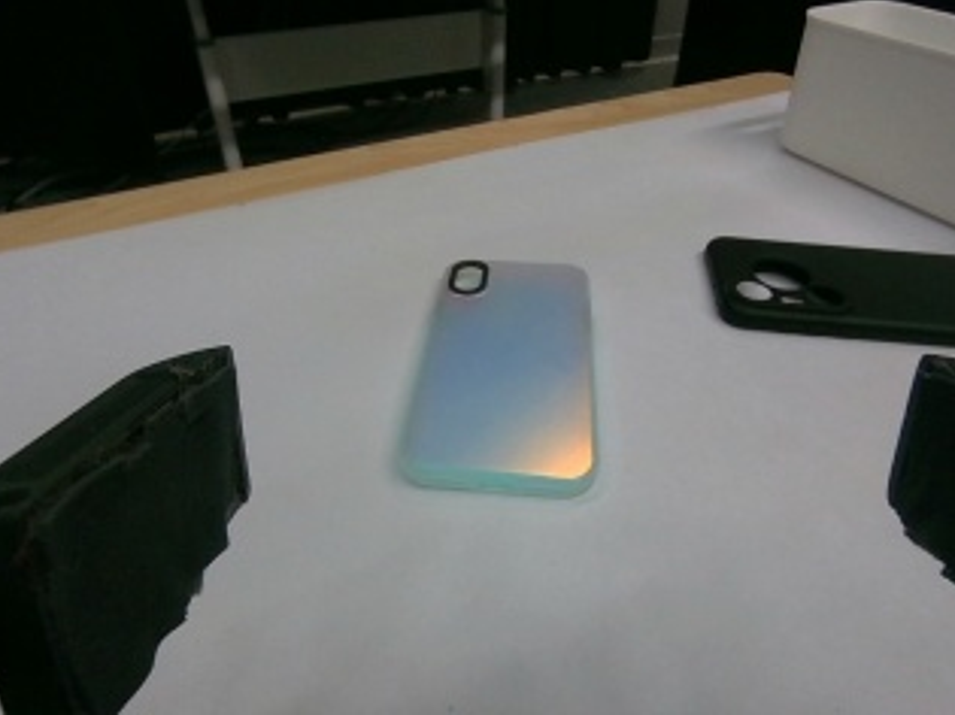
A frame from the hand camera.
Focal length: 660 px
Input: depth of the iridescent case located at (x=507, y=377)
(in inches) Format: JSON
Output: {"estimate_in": 10.9}
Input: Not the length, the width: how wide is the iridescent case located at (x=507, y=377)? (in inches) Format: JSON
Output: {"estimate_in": 2.9}
